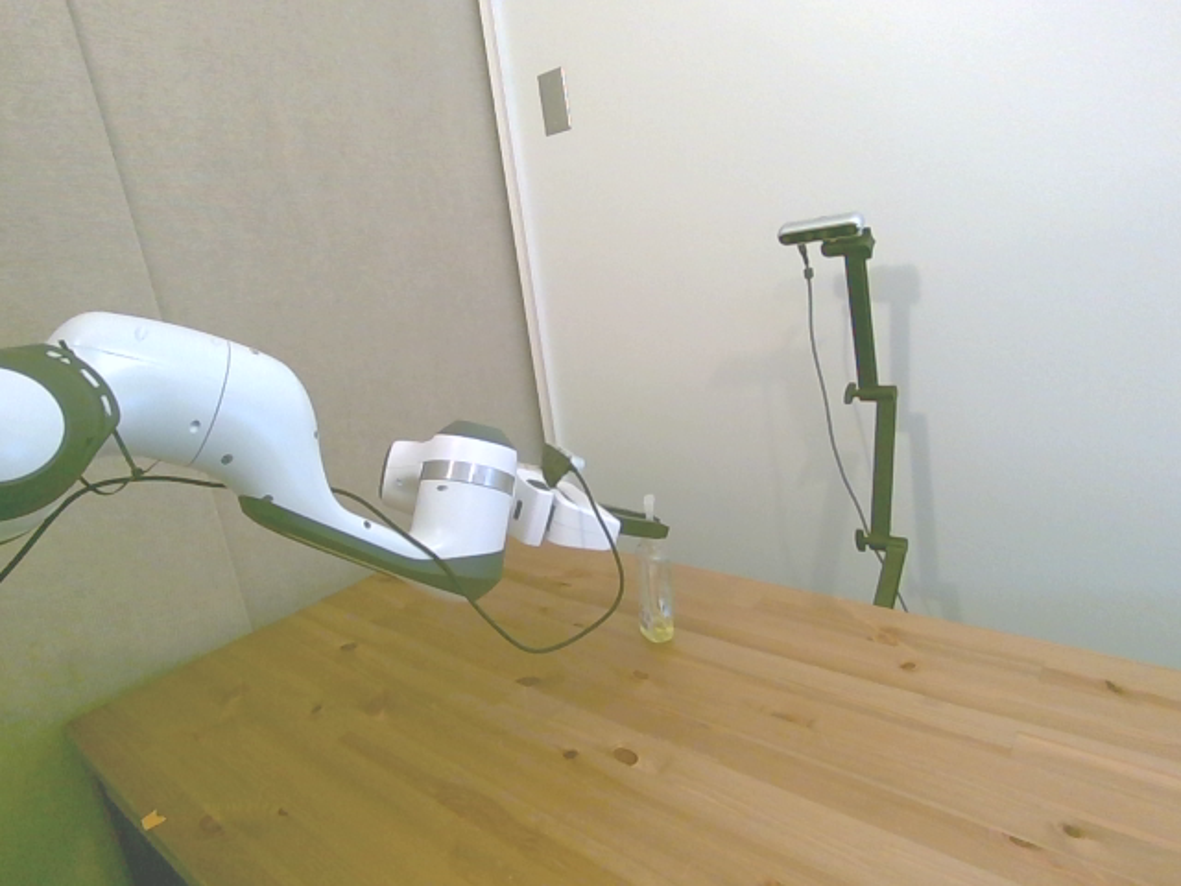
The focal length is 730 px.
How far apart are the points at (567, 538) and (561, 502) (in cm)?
3.9
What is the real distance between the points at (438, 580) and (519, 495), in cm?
16.3
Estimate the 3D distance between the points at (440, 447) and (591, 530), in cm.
18.9
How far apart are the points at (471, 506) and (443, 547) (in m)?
0.047
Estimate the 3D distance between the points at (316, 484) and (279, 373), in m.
0.093
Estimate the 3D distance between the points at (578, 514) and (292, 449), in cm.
32.4
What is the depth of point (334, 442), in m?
0.589
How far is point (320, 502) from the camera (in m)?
0.589
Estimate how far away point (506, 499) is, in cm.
74.0
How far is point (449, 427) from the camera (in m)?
0.746
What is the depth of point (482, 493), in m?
0.718
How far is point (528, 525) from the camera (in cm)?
79.5
